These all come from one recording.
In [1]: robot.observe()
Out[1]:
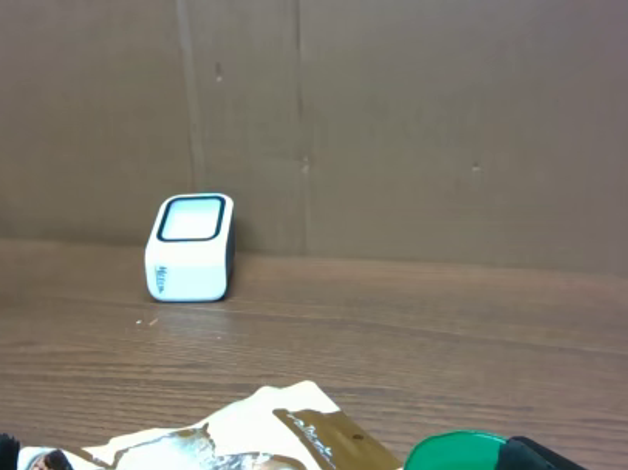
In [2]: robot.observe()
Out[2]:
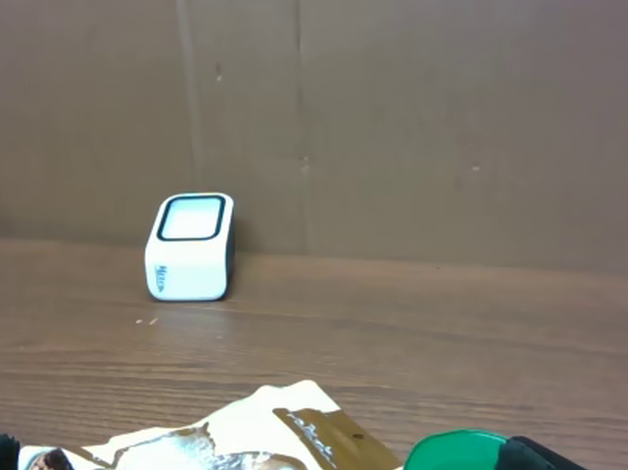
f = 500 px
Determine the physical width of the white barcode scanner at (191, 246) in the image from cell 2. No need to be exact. 4 inches
